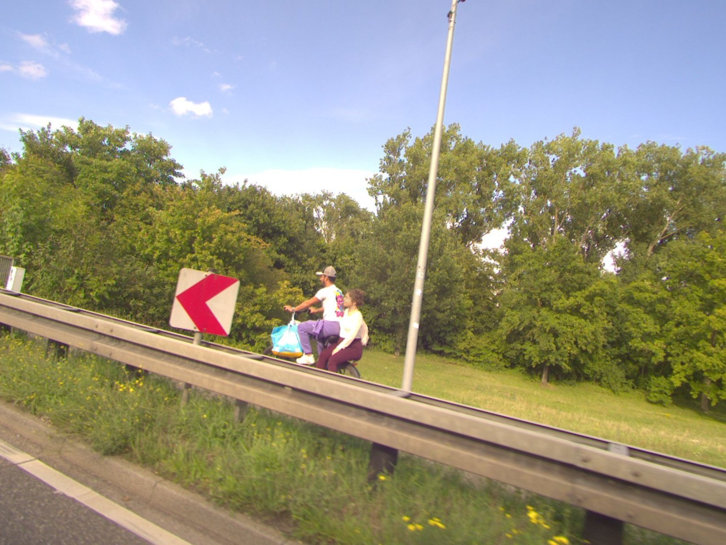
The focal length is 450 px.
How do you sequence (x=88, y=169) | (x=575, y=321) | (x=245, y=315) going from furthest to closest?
(x=575, y=321) → (x=88, y=169) → (x=245, y=315)

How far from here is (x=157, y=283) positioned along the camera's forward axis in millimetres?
15183

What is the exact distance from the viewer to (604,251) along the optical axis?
62.1 m

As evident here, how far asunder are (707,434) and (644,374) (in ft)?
61.7

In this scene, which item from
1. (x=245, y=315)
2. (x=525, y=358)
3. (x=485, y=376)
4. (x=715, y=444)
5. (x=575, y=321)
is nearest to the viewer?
(x=245, y=315)

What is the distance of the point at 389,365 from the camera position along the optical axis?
3338 centimetres

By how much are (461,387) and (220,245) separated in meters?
18.5

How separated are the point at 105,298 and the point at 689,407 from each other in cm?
4310

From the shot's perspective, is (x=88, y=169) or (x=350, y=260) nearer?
(x=88, y=169)

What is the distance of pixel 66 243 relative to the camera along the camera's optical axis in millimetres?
12684

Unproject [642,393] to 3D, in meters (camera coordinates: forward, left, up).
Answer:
(38.72, -24.52, -10.25)

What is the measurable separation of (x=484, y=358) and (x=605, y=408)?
453 inches

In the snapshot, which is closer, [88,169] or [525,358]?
[88,169]

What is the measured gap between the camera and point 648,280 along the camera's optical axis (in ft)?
131

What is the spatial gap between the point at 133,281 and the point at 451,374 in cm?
2618

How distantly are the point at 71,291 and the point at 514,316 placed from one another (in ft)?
108

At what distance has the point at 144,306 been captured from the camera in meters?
13.1

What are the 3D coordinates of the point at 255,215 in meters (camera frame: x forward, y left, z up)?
(26.69, 6.34, 3.24)

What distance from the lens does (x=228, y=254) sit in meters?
16.7

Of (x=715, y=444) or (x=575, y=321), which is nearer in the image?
(x=715, y=444)

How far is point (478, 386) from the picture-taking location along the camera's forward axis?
101 feet

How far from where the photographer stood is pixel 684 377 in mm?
34168

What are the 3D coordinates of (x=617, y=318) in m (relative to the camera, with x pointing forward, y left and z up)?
(39.61, -22.75, -3.98)
